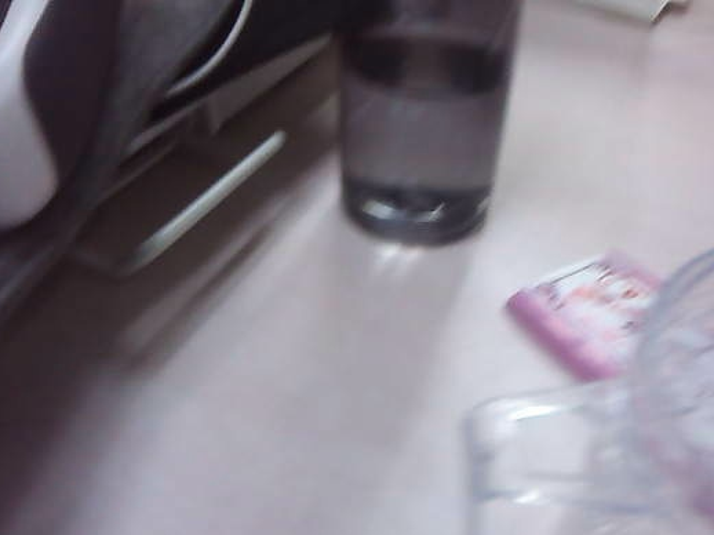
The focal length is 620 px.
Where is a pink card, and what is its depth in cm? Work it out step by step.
Position in the image: (586, 310)
Edges: (549, 277), (632, 339)
Size in pixels = √((632 − 549)² + (339 − 277)²) = 104 px
True size ≈ 4.2 cm
Distance = focal length × true size ÷ size in pixels = 620 × 4.2 ÷ 104 = 25.0 cm
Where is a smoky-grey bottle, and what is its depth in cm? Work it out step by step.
Position in the image: (421, 116)
Edges: (339, 123), (503, 123)
Size in pixels = 503 − 339 = 164 px
True size ≈ 6.7 cm
Distance = focal length × true size ÷ size in pixels = 620 × 6.7 ÷ 164 = 25.3 cm
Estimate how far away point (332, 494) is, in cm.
18.9
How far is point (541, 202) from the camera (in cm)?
30.4
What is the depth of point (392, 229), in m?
0.27
